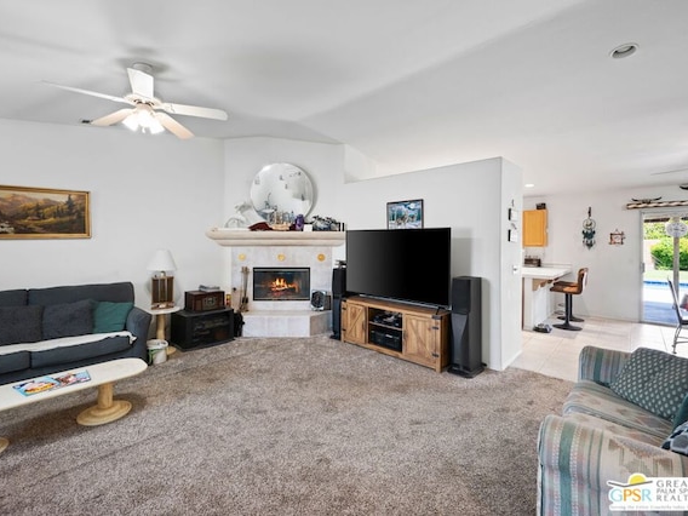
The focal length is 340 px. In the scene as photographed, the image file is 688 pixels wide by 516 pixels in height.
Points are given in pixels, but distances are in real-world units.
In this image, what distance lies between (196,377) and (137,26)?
2.90 meters

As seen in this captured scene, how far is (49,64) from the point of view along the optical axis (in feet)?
8.12

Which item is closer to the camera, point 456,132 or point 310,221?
point 456,132

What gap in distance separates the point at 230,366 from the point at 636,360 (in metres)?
3.36

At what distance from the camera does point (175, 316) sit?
4286 millimetres

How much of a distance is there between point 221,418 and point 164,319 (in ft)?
6.69

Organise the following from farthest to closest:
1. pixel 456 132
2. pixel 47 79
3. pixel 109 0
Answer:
pixel 456 132, pixel 47 79, pixel 109 0

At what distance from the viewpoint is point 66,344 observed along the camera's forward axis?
301cm

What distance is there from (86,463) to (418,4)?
3.32 metres

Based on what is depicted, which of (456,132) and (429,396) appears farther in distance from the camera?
(456,132)

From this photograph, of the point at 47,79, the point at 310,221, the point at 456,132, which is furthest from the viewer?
the point at 310,221

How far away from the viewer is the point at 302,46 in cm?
233

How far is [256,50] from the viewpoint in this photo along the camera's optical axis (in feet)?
7.74

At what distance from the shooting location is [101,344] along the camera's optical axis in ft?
10.2

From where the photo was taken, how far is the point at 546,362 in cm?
394

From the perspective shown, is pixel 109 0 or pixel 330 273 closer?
pixel 109 0

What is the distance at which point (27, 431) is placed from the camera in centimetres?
234

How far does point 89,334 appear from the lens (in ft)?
10.8

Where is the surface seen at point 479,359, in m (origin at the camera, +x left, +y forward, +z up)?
(-1.40, 3.63, -1.06)

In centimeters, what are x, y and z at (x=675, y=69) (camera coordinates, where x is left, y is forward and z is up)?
(-236, 255, 135)

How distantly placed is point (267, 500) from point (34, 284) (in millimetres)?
3660

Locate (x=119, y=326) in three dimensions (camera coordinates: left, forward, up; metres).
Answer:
(2.31, 3.42, -0.70)

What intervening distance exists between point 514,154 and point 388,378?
3482mm
